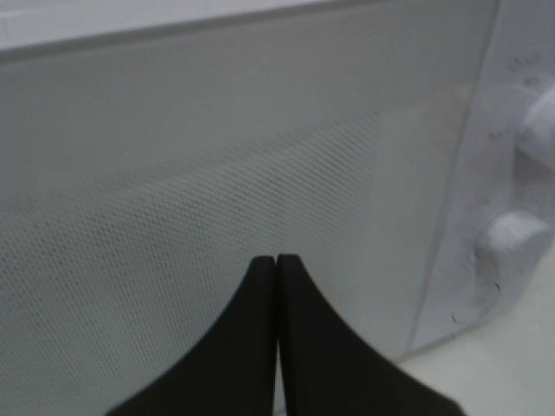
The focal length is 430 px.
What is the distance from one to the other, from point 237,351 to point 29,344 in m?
0.12

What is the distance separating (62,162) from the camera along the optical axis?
13.0 centimetres

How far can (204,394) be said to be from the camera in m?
0.06

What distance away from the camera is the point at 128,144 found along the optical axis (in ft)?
0.44

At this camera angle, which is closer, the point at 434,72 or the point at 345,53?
the point at 345,53

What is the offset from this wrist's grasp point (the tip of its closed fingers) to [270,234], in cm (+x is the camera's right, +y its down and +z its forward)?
(-0.2, -1.3, 5.8)

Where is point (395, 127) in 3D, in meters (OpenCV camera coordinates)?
(0.048, -0.025, 0.175)

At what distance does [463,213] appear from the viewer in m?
0.23

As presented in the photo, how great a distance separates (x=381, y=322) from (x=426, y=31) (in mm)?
169

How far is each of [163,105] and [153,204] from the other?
3.6cm

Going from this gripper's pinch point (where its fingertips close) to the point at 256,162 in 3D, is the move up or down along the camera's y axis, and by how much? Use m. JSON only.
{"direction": "up", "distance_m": 0.041}

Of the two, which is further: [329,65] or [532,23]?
[532,23]

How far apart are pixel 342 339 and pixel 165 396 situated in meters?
0.03

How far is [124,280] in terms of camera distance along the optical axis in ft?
0.53

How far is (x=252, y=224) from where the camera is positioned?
0.17 meters

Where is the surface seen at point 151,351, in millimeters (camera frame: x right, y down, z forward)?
(-54, 71, 187)

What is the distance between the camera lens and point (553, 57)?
188 mm

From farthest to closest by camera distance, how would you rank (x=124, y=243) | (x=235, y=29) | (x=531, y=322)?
1. (x=531, y=322)
2. (x=124, y=243)
3. (x=235, y=29)

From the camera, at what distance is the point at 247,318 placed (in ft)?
0.28

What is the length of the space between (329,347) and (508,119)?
16.9 centimetres

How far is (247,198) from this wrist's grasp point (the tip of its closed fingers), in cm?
5.2

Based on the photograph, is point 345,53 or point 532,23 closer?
point 345,53

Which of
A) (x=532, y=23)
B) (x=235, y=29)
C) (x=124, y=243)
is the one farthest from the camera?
(x=532, y=23)

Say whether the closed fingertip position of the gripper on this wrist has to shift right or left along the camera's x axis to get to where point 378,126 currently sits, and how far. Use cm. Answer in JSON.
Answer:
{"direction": "right", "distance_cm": 4.1}

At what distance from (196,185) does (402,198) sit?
3.96 inches

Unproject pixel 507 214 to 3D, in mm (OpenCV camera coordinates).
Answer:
(130, 14, 242)

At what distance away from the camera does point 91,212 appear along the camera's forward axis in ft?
0.46
